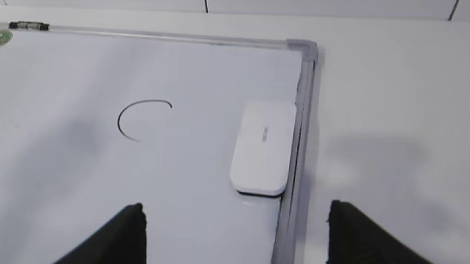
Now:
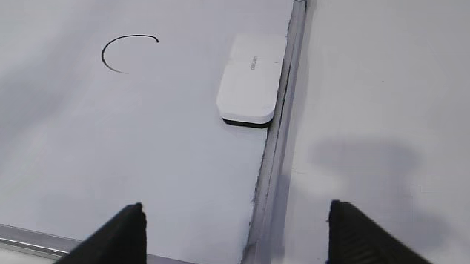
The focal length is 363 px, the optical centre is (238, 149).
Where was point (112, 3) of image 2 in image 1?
[127, 67]
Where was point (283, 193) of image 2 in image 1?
out of view
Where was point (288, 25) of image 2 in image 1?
[296, 87]
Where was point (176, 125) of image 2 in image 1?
[190, 196]
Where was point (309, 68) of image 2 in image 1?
[319, 131]
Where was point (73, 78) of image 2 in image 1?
[91, 148]
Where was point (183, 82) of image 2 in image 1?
[197, 149]
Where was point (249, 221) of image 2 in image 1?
out of view
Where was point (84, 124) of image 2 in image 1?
[102, 197]
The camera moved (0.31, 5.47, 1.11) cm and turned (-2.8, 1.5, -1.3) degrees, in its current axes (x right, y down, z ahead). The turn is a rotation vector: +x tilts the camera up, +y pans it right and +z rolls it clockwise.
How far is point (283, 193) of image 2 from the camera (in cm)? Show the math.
Same point in image 1: out of view, so can't triangulate
Depth by eye ≈ 33.7 cm
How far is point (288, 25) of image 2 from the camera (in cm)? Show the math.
Same point in image 1: (296, 87)
Lens distortion: small
With the camera's turn undone = (296, 87) rotated by (2.8, -1.5, 1.3) degrees = (288, 70)
Parallax in y = 70 - 25 = 45 px
Pixels from centre = 70 - 149 = -79 px
Depth = (focal length * move down - pixels from centre * move ahead) / parallax = (363 * 5.47 - (-79) * 1.11) / 45 = (1985.61 - (-87.69)) / 45 = 2073.3 / 45 = 46.1 cm
